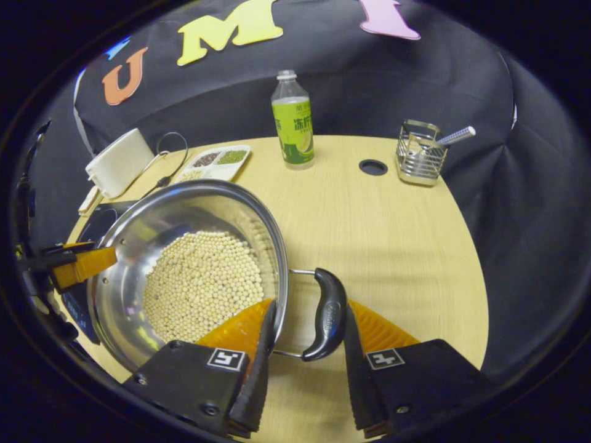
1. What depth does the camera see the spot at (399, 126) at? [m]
0.481
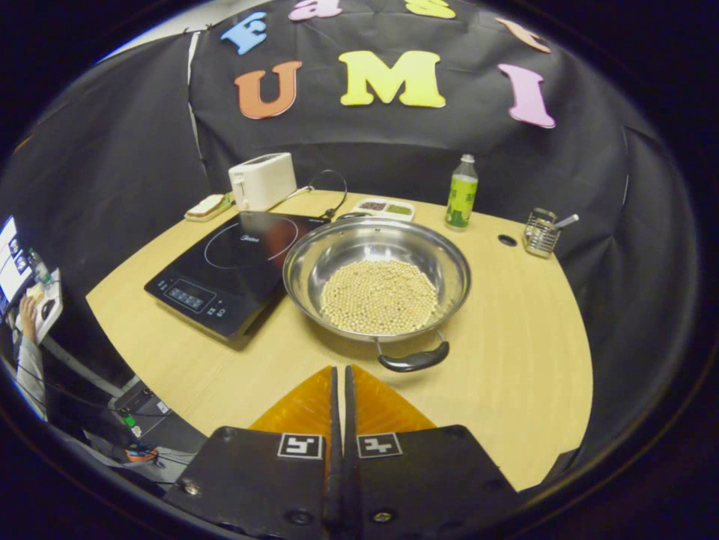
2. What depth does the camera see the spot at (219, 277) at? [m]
0.362
